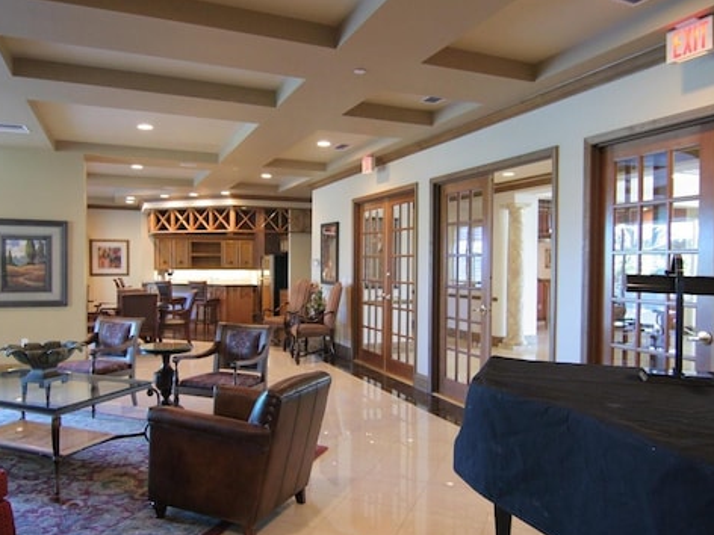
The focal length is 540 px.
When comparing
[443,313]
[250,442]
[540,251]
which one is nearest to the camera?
[250,442]

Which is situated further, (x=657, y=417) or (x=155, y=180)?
(x=155, y=180)

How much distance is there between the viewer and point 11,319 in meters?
6.46

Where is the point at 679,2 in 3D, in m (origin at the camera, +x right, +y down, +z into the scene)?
(1.73, -1.43, 2.97)

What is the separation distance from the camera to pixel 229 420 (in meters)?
2.72

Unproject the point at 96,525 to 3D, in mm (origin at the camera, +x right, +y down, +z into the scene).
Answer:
(-1396, 1379, 2848)

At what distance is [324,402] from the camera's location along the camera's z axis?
318 cm

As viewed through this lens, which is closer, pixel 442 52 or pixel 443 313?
pixel 442 52

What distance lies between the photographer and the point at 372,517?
3.03 m

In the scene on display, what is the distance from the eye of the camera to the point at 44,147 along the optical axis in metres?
6.44

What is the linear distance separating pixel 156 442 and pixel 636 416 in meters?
2.32

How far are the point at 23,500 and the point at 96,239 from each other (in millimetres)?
10301

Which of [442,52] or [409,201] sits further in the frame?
[409,201]

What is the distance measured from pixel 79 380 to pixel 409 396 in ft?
10.5

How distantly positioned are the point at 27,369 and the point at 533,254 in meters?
7.69

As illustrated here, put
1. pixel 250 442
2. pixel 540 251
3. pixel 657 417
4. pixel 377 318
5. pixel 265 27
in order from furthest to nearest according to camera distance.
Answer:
pixel 540 251, pixel 377 318, pixel 265 27, pixel 250 442, pixel 657 417

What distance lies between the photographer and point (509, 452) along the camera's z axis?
1875 millimetres

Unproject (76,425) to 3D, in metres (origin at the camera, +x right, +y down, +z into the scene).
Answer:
(-2.40, 1.35, 4.55)

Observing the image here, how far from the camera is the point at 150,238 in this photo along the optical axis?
40.0 feet

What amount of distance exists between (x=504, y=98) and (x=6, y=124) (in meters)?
4.84

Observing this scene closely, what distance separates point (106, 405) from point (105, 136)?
323 cm

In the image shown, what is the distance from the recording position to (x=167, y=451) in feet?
9.36

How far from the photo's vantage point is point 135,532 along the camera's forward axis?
2775 mm
